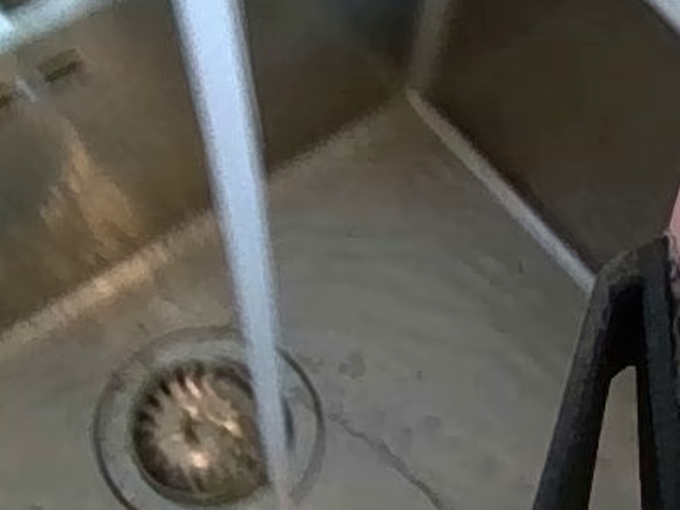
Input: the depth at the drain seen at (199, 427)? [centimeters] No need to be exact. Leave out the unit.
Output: 63
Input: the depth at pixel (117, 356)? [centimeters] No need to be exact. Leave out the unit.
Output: 65
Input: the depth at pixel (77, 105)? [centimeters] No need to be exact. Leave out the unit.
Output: 54
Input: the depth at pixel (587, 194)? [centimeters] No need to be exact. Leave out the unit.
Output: 65
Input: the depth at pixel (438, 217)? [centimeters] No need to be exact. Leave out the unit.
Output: 70
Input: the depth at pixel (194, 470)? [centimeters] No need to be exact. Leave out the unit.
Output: 62
